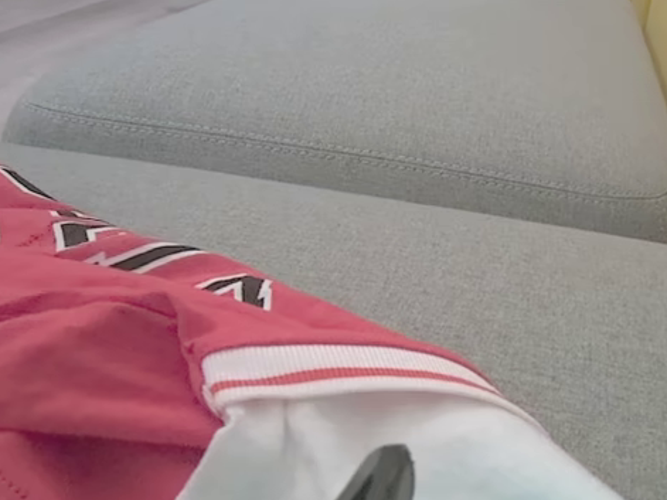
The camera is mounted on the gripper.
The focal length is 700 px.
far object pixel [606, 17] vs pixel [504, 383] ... pixel [606, 17]
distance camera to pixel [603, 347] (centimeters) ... 24
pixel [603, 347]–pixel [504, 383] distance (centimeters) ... 5
